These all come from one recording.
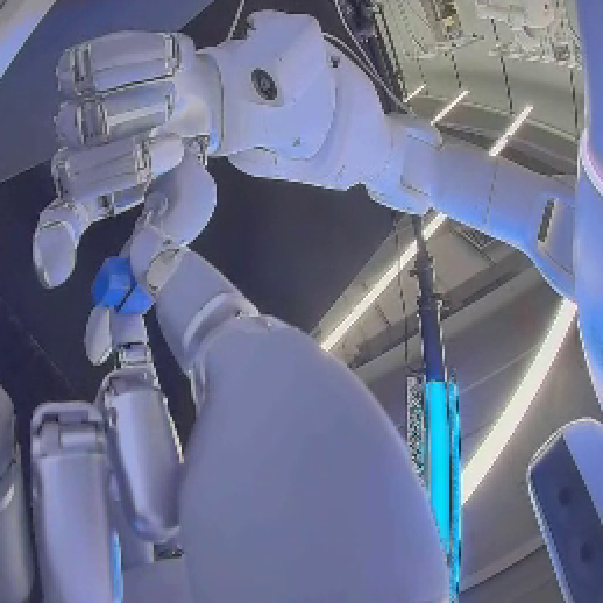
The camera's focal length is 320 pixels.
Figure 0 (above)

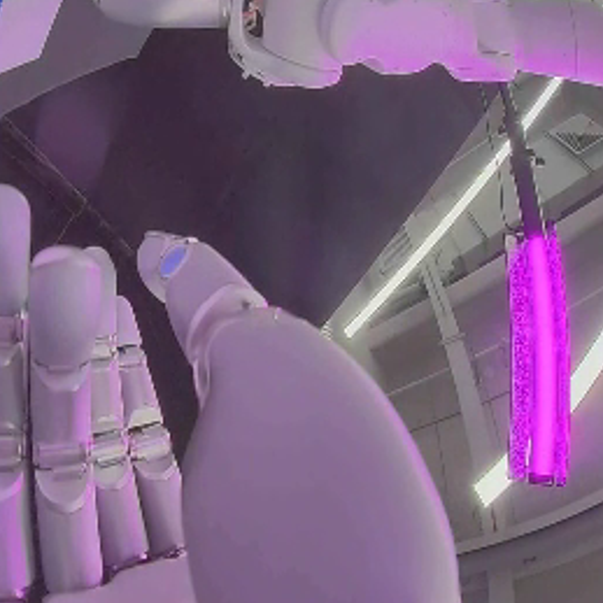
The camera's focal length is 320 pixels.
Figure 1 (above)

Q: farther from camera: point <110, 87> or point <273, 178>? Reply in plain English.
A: That's point <273, 178>.
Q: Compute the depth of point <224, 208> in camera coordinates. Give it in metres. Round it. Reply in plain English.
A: Close to 1.07 meters.
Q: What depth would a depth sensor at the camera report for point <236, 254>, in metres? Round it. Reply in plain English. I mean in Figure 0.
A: 1.14 meters from the camera.
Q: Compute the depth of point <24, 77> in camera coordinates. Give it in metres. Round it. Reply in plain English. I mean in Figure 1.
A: Roughly 0.25 meters from the viewpoint.
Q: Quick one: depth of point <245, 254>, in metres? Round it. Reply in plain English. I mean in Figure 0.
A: About 1.16 meters from the camera.
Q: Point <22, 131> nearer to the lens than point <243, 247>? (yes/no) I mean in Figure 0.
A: Yes
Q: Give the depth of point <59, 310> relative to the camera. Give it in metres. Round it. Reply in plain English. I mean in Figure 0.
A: About 0.73 meters.
